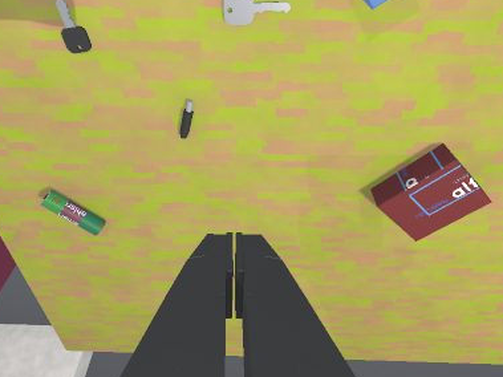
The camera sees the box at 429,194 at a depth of 0.378 meters.
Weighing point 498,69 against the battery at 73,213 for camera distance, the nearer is point 498,69.
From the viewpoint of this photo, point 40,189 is 0.412 meters away.
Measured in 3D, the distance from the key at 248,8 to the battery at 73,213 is 0.290 meters.
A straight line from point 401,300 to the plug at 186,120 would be 0.410 meters long.
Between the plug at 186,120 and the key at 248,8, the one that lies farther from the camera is the plug.
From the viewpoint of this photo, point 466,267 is 0.499 meters away.
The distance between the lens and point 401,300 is 0.548 meters.
